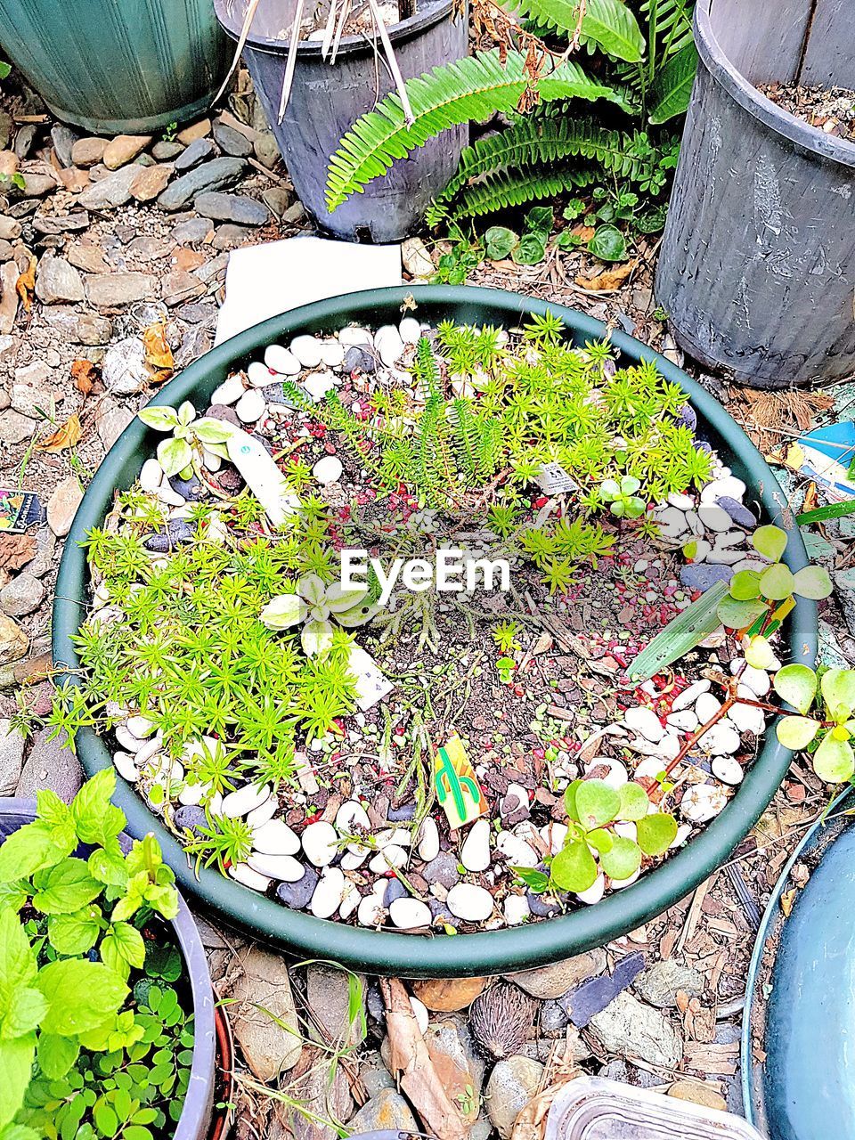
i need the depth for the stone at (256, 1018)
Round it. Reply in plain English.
I'd say 73 cm.
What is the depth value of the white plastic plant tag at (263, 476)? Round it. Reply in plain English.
The camera is 86 cm from the white plastic plant tag at (263, 476).
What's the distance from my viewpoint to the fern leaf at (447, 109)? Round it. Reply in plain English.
Estimated at 89 cm.
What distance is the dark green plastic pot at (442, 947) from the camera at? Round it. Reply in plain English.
About 69 cm.
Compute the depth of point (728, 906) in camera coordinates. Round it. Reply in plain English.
Around 77 cm.
